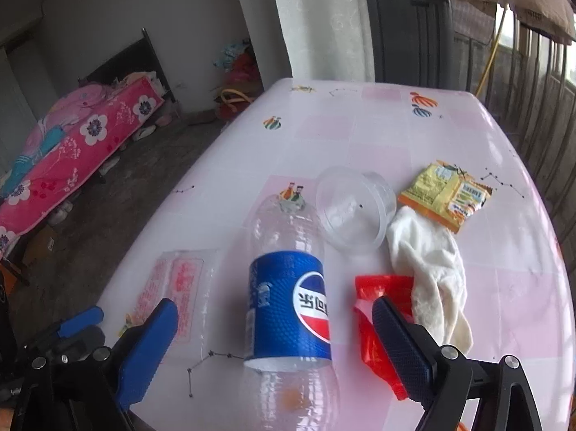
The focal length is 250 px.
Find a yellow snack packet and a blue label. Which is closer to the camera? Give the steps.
Yellow snack packet: pixel (445, 194), depth ≈ 23.0 cm
Blue label: pixel (286, 316), depth ≈ 15.3 cm
Depths: 15.3 < 23.0
Answer: blue label
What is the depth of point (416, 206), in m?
0.234
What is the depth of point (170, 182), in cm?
127.9
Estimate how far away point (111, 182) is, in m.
1.503
